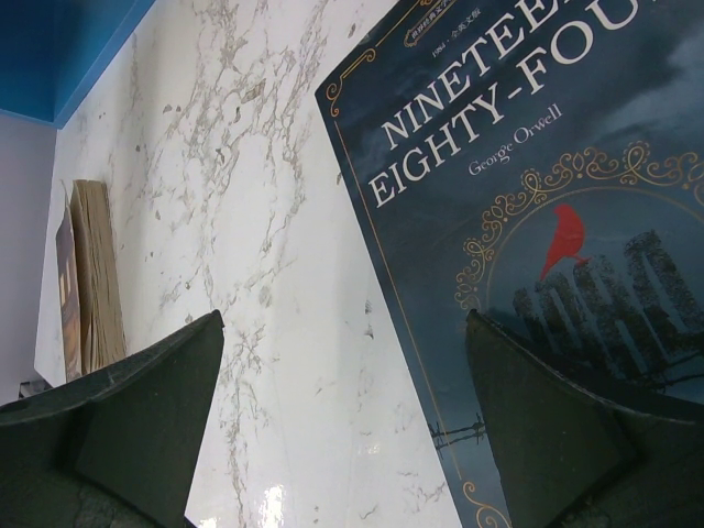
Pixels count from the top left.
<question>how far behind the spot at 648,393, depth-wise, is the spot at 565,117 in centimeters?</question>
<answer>5.3</answer>
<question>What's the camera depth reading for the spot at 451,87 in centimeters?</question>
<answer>16.4</answer>
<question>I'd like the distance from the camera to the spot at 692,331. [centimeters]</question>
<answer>11.1</answer>
